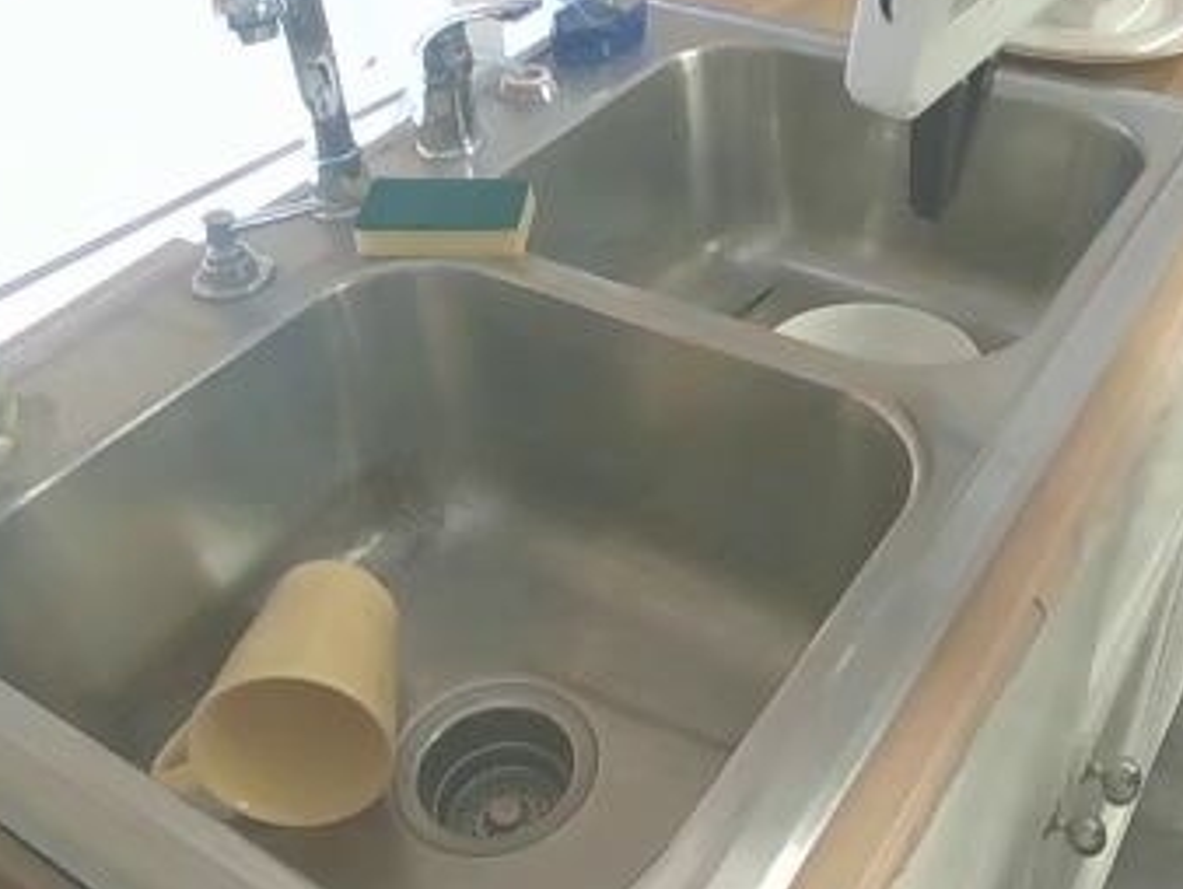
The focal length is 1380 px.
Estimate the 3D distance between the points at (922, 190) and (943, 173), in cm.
2.0
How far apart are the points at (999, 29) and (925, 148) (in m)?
0.07
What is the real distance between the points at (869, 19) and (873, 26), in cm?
0.3
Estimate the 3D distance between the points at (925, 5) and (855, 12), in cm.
3.3
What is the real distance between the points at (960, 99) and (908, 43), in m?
0.10
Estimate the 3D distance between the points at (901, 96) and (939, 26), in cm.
3.6
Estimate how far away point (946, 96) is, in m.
0.69
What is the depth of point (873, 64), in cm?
62.0
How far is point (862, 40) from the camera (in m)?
0.62
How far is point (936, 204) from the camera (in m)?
0.74
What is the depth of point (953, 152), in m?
0.72
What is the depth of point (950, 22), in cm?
62.9
